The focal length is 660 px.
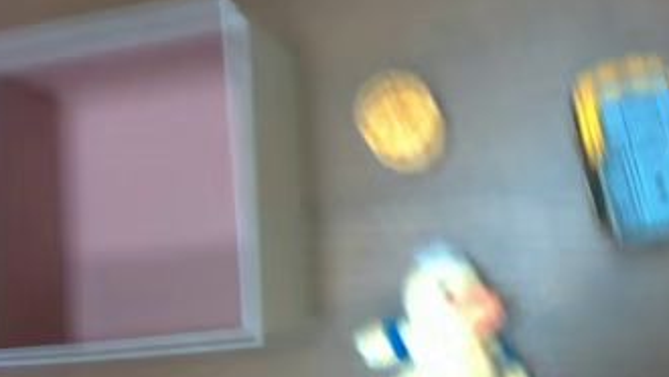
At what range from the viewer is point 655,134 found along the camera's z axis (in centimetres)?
31.4

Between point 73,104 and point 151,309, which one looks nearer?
point 151,309

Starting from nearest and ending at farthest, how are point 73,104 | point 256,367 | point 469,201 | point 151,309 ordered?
point 469,201 → point 256,367 → point 151,309 → point 73,104

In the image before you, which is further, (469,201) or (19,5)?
(19,5)

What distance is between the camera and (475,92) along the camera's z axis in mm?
419

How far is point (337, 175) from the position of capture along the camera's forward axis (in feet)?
1.457

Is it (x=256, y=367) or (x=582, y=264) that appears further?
(x=256, y=367)

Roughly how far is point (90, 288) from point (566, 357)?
33.8 cm

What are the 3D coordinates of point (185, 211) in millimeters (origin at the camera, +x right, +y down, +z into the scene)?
(-102, 17, 480)

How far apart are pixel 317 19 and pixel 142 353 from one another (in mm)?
263

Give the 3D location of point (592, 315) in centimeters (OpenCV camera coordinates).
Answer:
(15.6, 7.6, 37.8)

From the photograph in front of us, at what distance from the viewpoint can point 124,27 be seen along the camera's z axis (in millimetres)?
420

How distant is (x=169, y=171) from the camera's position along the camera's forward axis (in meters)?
0.488

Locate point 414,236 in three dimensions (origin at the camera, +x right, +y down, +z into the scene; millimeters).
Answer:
(53, 31, 421)

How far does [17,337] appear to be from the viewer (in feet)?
1.490

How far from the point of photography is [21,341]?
457 millimetres

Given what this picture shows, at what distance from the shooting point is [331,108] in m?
0.452

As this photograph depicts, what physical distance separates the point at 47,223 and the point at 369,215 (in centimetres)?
23.5

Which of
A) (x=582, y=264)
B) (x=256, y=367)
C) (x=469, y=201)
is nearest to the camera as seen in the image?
(x=582, y=264)

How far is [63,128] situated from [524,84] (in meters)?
0.339

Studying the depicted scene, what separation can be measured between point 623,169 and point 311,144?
209 millimetres

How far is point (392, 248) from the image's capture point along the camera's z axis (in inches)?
16.75

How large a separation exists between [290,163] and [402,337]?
137mm
